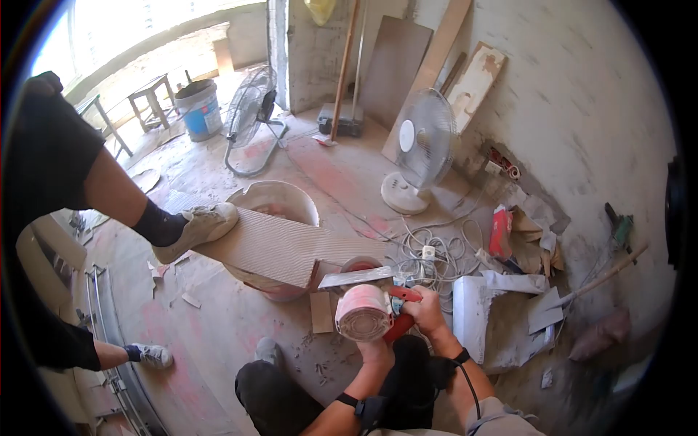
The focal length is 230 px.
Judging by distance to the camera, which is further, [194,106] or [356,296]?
[194,106]

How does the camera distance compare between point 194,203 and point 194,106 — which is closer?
point 194,203

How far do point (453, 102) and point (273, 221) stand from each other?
0.989 m

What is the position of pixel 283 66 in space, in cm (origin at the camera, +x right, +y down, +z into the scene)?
(-35.8, -91.8, 114.6)

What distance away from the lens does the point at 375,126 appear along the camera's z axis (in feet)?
4.557

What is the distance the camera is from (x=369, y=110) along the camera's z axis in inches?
54.56

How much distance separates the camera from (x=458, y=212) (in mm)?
1105

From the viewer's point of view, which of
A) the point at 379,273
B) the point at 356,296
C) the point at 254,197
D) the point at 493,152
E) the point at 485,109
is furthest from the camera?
the point at 493,152

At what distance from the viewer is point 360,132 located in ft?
4.177

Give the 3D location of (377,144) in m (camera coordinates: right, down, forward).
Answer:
(0.220, -0.421, 1.306)

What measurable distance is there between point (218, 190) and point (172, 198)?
1.550 ft

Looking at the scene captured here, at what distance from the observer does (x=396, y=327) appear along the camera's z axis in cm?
41.8

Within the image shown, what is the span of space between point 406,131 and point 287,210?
0.542 m

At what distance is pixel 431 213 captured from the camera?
1.064m

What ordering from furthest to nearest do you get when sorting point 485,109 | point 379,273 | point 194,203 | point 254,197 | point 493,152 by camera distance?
point 493,152 > point 485,109 > point 254,197 > point 194,203 > point 379,273

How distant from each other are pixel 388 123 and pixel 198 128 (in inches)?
49.37

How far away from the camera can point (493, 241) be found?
0.960 metres

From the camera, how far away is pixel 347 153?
125.7cm

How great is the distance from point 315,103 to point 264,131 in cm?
43.9

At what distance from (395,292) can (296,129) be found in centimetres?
119.9

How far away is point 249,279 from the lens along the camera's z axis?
1.614ft

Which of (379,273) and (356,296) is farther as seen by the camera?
(379,273)

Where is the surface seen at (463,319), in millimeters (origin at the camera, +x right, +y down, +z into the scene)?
(459, 396, 680)
